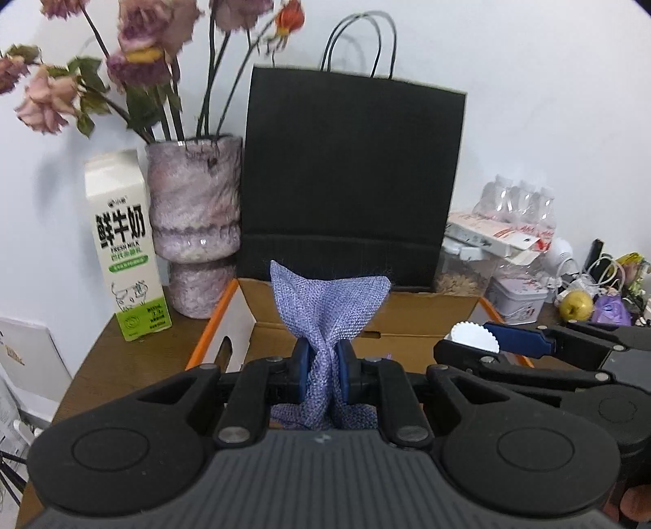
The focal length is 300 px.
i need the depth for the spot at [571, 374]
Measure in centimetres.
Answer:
9.3 cm
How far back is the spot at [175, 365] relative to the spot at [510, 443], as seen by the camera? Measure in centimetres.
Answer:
26.6 cm
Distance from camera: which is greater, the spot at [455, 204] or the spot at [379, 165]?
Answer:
the spot at [455, 204]
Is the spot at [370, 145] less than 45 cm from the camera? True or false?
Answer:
true
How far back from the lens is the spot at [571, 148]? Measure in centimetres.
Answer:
43.4 cm
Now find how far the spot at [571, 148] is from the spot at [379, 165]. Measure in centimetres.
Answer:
48.1 cm
